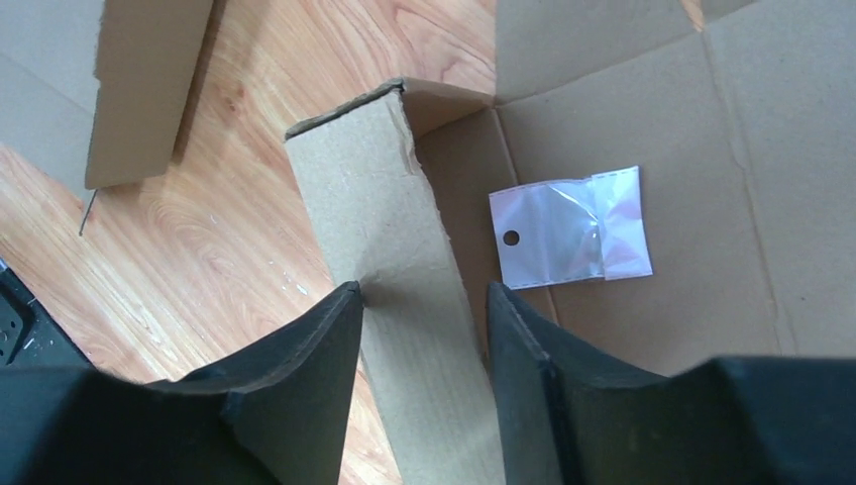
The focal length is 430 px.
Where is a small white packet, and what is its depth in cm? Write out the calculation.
Position in the image: (568, 229)
Edge pixels: (495, 240), (642, 221)
Size in the image = √((642 - 495)² + (240 - 221)²) = 148 px
Physical size ≈ 6.7 cm
Distance from the camera = focal length × physical size / size in the image = 430 × 6.7 / 148 = 19.5 cm
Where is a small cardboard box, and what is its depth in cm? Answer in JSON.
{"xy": [718, 106], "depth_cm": 18.0}
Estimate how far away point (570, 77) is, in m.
0.20
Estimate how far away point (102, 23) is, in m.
0.19
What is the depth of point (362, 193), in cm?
14.1
